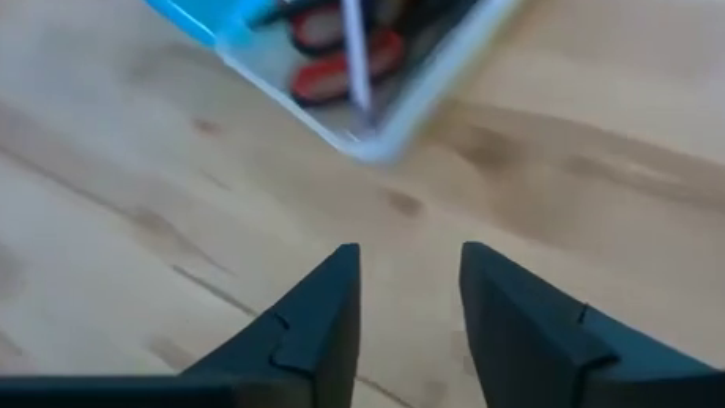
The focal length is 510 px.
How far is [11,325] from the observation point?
334mm

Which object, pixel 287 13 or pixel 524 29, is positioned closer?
pixel 524 29

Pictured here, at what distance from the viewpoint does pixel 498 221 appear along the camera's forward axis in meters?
0.23

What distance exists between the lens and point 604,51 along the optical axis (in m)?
0.24

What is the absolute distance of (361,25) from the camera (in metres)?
0.27

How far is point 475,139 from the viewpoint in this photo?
0.817ft

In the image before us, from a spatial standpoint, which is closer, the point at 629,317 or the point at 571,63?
the point at 629,317

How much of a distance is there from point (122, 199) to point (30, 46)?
0.669 ft

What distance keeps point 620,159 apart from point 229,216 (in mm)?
203

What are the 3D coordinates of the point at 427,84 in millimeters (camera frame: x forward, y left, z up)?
(228, -29, 54)

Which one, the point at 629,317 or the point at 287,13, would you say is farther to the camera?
the point at 287,13

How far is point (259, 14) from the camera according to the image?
0.970ft

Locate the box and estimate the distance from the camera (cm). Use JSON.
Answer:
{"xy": [345, 13], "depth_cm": 28.0}

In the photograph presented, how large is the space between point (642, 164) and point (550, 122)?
44 mm

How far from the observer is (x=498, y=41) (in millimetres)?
260

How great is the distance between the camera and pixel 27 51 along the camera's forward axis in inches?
16.82

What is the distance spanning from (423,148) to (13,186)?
310 millimetres

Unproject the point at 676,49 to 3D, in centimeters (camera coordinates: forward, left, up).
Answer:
(22.4, -14.2, 6.9)
